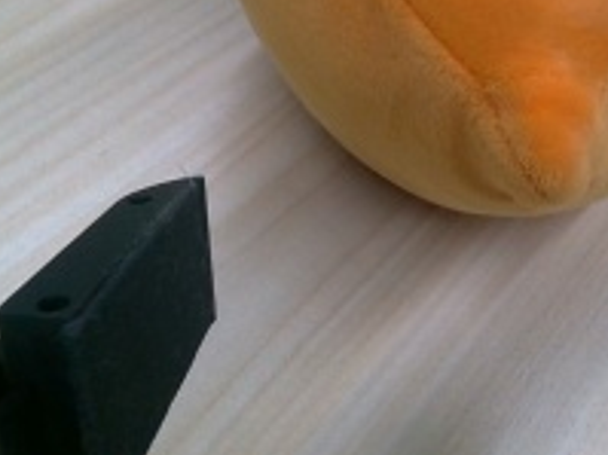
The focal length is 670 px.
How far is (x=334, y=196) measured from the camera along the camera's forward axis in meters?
0.171

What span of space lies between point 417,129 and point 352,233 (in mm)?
52

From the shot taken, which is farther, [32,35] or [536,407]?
[32,35]

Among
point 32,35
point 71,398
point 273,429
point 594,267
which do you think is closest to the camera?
point 71,398

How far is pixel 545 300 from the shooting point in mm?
160

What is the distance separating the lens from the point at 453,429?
0.145 meters

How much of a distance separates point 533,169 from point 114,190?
0.343 feet

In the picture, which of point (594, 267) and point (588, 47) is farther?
point (594, 267)

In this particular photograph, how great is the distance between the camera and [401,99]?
11.7 cm

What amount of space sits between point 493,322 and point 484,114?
0.222 feet

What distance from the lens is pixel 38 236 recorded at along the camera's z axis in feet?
0.532

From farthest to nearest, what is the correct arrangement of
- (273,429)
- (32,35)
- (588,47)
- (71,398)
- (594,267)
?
1. (32,35)
2. (594,267)
3. (273,429)
4. (588,47)
5. (71,398)

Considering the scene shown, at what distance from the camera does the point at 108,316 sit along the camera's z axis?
0.075 m

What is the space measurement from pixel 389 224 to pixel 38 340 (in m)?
0.110

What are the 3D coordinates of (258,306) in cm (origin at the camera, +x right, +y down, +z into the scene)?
(-1.0, 1.8, 15.6)

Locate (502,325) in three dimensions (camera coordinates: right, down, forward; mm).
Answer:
(48, 24, 157)

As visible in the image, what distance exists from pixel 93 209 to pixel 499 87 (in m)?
0.104

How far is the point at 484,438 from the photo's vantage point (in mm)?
144

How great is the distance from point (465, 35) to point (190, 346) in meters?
0.064

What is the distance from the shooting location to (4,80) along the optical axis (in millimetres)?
183

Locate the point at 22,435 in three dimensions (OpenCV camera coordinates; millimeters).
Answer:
(-28, 21, 73)

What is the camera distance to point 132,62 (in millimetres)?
188

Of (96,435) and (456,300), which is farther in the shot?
(456,300)
